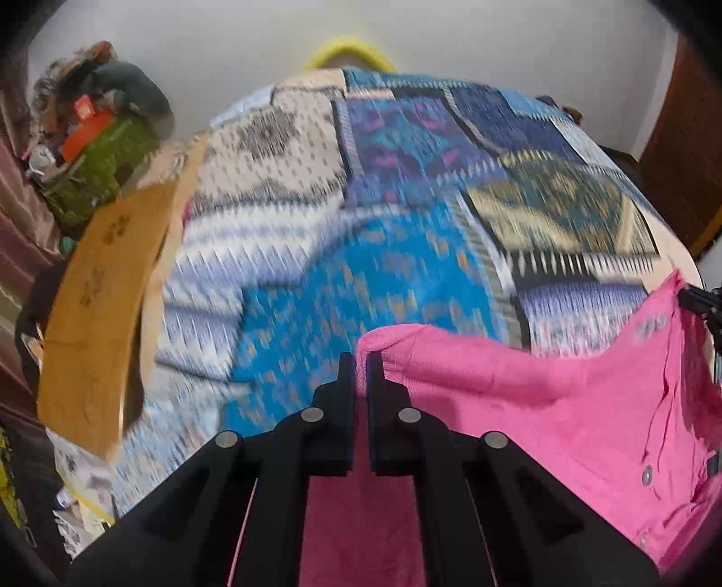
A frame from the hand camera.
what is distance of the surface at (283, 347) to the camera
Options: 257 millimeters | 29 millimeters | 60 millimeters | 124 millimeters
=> 257 millimeters
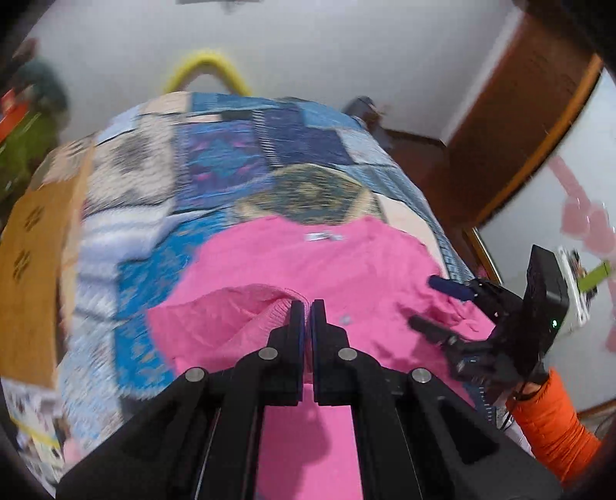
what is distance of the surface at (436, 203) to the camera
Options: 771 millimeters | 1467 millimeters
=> 1467 millimeters
